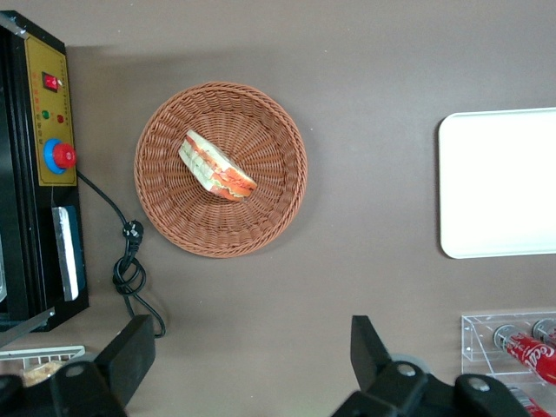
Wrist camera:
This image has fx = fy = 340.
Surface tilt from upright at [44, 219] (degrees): 3
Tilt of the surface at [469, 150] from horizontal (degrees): 1
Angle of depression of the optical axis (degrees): 86
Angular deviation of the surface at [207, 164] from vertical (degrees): 46
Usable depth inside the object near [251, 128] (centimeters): 4.3
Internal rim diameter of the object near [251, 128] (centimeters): 27.3
